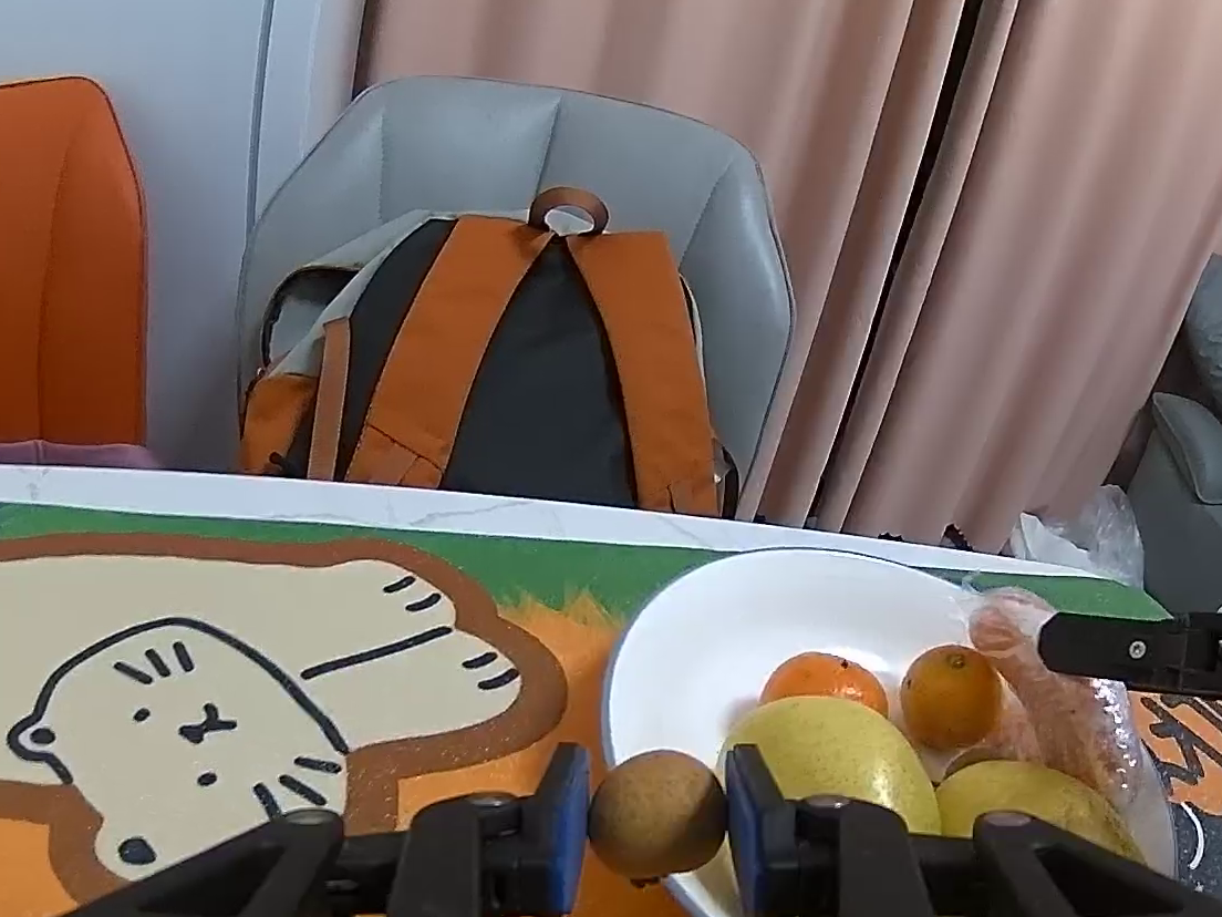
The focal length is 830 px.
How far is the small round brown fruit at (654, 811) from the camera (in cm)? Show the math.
Physical size ≈ 2.1 cm
Opposite edges: (638, 756), (673, 873)
Size in the image = √((673 − 638)² + (873 − 756)²) = 122 px
Distance = focal length × physical size / size in the image = 830 × 2.1 / 122 = 14.3 cm
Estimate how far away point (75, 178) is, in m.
0.60
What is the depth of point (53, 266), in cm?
62.8
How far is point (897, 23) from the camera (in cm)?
112.9
